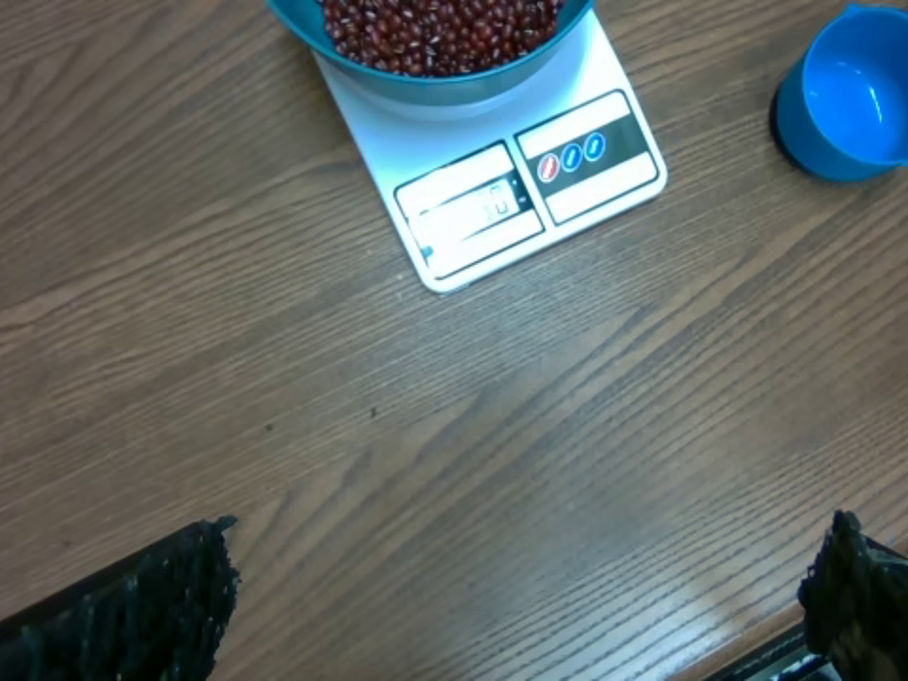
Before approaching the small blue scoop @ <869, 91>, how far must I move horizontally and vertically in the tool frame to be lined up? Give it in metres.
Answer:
right by 0.201 m / up by 0.047 m
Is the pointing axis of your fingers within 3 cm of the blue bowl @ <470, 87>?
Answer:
no
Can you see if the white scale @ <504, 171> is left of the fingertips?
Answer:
yes
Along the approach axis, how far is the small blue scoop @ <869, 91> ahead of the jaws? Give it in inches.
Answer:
approx. 12.7 in
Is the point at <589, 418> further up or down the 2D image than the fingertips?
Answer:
up
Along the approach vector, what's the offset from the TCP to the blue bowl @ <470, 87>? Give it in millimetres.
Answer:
approx. 222 mm
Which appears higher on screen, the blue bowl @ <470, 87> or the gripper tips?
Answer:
the blue bowl @ <470, 87>
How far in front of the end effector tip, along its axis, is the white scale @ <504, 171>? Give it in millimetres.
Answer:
approx. 275 mm
